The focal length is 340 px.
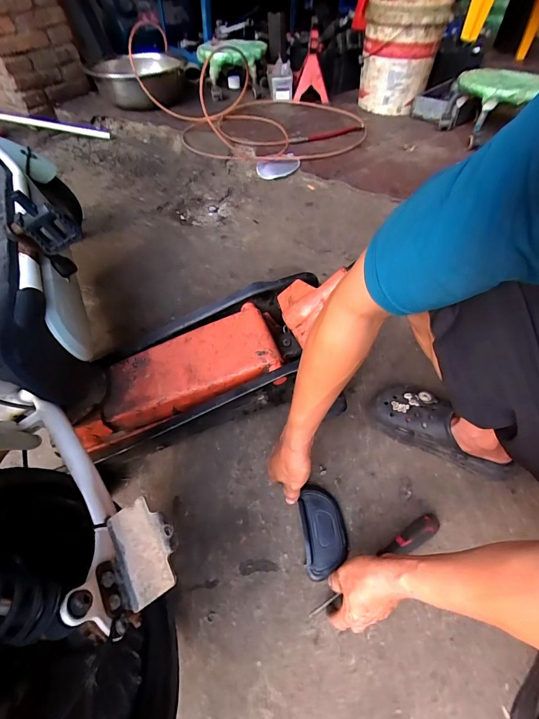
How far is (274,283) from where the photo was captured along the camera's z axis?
2.115 feet

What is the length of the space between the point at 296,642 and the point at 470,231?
55.5 cm

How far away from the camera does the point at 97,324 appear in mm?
861

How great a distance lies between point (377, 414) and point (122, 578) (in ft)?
1.47

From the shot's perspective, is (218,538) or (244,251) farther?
(244,251)

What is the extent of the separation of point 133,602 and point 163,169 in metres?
1.55

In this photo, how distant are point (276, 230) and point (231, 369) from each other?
0.63 metres

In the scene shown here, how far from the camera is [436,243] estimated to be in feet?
0.77

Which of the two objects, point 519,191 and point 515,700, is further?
point 515,700

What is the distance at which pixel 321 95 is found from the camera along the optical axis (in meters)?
1.64

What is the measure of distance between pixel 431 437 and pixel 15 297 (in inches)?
25.55

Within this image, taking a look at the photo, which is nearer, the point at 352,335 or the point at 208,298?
the point at 352,335

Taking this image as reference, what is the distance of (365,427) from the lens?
25.36 inches

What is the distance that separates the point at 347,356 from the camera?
351 millimetres

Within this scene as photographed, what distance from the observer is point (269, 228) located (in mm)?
1045

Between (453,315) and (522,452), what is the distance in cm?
22.6

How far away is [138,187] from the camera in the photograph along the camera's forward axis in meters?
1.34

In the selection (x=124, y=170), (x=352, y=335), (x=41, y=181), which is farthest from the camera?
(x=124, y=170)

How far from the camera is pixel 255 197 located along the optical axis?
1.14 metres

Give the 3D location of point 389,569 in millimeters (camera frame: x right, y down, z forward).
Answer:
(139, 242, 391)

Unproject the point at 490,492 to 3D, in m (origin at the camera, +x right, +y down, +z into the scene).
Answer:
(0.373, 0.224, 0.565)

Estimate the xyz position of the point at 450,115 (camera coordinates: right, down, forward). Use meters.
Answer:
(0.709, -0.956, 1.280)

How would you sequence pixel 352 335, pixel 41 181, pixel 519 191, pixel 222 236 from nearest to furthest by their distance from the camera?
pixel 519 191 → pixel 352 335 → pixel 41 181 → pixel 222 236
